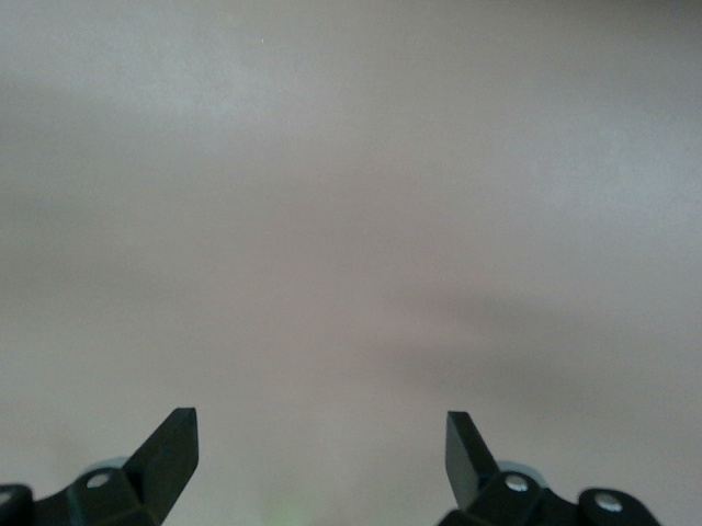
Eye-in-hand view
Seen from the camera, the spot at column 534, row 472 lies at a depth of 0.614 m.
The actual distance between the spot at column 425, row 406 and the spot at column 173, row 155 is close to 0.474 m.
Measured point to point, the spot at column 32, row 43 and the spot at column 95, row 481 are 0.606 m apart.
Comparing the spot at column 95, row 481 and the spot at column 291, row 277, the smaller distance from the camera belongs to the spot at column 95, row 481.
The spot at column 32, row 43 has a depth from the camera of 0.506 m.
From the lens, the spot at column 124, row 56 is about 0.508 m away.
